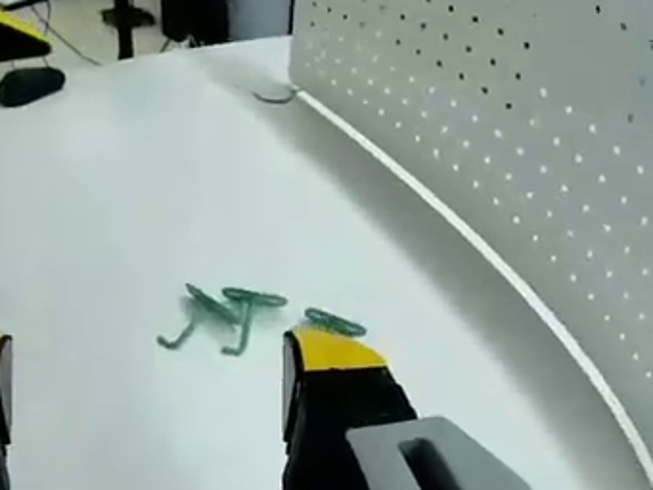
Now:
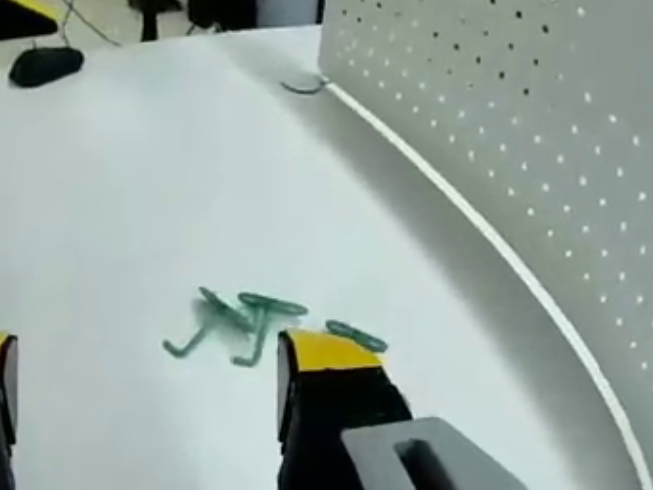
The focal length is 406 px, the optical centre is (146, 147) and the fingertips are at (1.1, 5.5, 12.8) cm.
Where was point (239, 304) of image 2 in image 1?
[224, 298]
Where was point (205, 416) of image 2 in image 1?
[199, 403]
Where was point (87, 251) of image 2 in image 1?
[77, 259]
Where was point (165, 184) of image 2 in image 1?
[149, 195]
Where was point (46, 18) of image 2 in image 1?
[40, 41]
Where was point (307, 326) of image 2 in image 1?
[288, 316]
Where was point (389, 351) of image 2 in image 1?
[366, 336]
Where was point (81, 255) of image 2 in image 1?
[72, 263]
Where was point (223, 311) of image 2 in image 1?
[209, 305]
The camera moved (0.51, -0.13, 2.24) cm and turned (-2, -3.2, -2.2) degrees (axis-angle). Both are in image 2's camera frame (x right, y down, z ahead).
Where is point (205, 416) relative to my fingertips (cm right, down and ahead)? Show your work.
In image 1: (199, 403)
Lens distortion: too large to triangulate
Estimated depth: about 18.0 cm
Right of the camera: about 3.2 cm
Down from the camera: about 14.3 cm
Offset = (right, down, depth) - fingertips = (3.2, 14.3, 18.0) - (1.1, 5.5, 12.8) = (2.1, 8.8, 5.2) cm
Between the fingers? no
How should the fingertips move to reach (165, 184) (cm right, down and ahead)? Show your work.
In image 1: (149, 195)
Lens distortion: small
Without the rotation = (149, 195) rotated by (2, 3.2, 2.2) degrees = (170, 181)
Disparity in x = 170 - 165 = 5 px, too small to triangulate
Estimated depth: about 33.4 cm
Right of the camera = (x - centre x) * depth / focal length = (165 - 146) * 33.4 / 406 = 1.6 cm
Down from the camera = (y - centre y) * depth / focal length = (184 - 147) * 33.4 / 406 = 3.0 cm
Offset = (right, down, depth) - fingertips = (1.6, 3.0, 33.4) - (1.1, 5.5, 12.8) = (0.5, -2.5, 20.6) cm
Between the fingers? no
